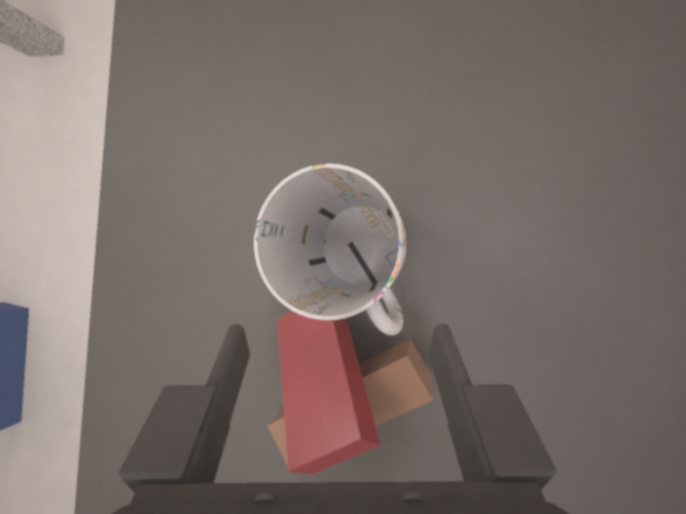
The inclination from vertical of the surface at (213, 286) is 90°.
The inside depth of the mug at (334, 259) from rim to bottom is 11.2 centimetres.
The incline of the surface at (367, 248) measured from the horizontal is 0°.
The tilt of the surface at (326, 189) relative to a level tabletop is 88°.
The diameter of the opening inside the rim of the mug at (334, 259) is 8.7 centimetres.
